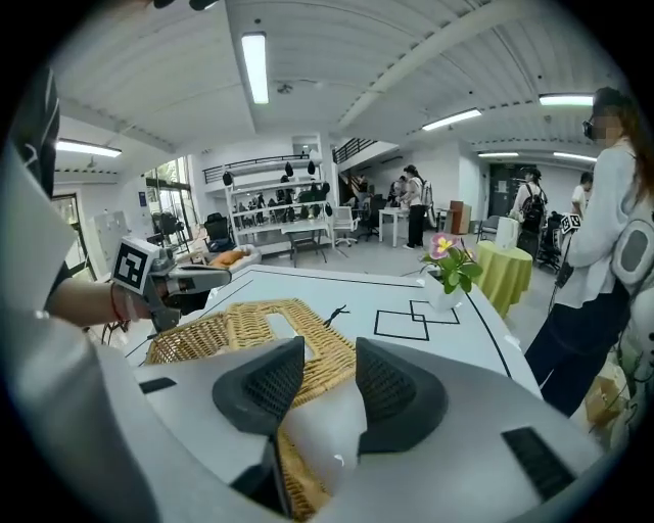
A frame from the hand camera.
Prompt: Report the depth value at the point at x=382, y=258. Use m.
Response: 2.704 metres

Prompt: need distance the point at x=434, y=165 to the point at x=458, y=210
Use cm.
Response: 161.5 centimetres

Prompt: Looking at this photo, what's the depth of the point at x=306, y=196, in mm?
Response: 3012 millimetres

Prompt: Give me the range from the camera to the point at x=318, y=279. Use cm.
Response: 46.7 centimetres

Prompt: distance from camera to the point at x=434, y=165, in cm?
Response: 384.8 centimetres

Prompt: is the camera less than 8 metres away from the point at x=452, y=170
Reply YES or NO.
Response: YES

